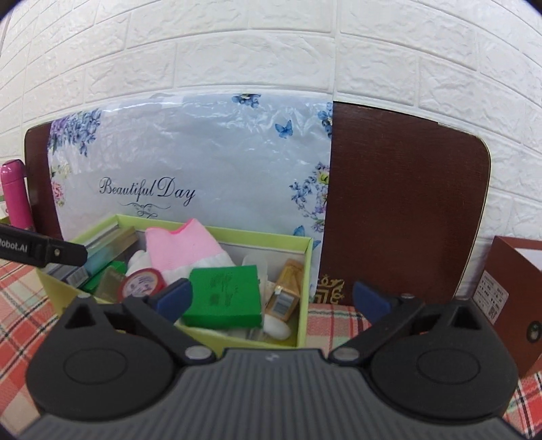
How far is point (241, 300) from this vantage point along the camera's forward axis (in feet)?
0.60

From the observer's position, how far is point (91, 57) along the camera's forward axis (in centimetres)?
27.4

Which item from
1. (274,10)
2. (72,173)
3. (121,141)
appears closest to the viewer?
(274,10)

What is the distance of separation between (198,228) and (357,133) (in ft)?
0.66

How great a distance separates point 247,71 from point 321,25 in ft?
0.35

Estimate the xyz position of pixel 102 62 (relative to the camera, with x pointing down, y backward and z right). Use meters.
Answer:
(-0.255, -0.276, -0.275)

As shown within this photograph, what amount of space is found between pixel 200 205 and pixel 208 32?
0.749ft

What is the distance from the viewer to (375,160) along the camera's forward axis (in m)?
0.25

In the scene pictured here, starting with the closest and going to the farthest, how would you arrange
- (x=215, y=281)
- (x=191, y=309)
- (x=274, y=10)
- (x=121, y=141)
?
(x=191, y=309)
(x=215, y=281)
(x=274, y=10)
(x=121, y=141)

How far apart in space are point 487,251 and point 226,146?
1.304 ft

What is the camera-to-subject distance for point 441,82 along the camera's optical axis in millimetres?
220

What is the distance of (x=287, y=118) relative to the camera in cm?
25.0

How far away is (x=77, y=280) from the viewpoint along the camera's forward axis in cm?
20.3

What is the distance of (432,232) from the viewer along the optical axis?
0.26 metres

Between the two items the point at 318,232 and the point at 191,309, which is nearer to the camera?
the point at 191,309

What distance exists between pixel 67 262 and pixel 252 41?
301mm

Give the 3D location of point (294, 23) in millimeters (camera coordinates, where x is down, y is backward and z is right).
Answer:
(-234, -230, 26)

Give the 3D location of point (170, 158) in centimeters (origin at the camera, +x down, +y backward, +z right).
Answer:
(-7.6, -28.6, -12.5)

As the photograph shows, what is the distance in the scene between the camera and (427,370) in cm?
4.3

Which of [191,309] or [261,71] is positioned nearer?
[191,309]

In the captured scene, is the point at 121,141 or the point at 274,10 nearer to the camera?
the point at 274,10

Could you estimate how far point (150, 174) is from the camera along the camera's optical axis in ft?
0.98

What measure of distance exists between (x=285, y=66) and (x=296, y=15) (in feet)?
0.24
